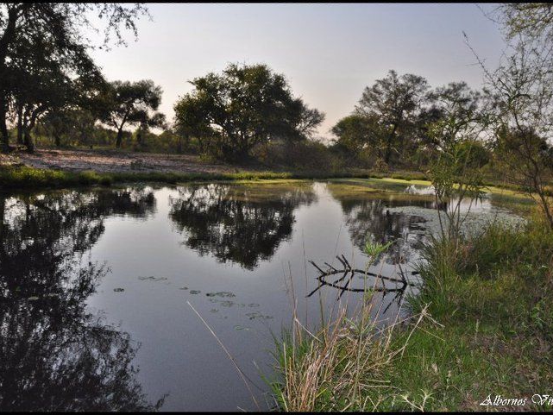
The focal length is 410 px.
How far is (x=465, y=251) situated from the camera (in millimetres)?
7723

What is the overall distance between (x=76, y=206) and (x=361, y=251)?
33.7ft

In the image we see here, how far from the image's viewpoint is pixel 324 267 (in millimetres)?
8472

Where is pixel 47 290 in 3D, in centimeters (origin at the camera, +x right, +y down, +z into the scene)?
(-363, 131, 652)

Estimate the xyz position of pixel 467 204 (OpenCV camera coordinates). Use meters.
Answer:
(10.10, -0.19, 21.62)

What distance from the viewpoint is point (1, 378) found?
3.98 meters

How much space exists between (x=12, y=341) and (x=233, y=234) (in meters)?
7.24

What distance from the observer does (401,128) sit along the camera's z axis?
53.4m

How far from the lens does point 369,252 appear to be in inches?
157

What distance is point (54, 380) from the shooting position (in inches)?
159

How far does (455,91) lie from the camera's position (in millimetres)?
54652

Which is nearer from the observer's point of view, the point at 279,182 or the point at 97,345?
the point at 97,345

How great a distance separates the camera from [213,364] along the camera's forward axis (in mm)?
4524

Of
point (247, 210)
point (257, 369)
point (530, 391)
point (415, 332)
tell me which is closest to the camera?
point (530, 391)

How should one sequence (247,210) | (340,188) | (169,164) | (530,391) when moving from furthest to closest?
(169,164) > (340,188) > (247,210) > (530,391)

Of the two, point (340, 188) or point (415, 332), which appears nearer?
point (415, 332)

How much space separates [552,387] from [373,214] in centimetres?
1323

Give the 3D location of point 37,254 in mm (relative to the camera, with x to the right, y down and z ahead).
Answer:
(-4931, 960, 8472)

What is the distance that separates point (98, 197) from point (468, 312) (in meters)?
15.8

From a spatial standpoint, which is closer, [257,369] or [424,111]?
[257,369]

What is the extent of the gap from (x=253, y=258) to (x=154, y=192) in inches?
507

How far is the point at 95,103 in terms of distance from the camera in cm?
2330

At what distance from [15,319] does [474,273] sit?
7.31m
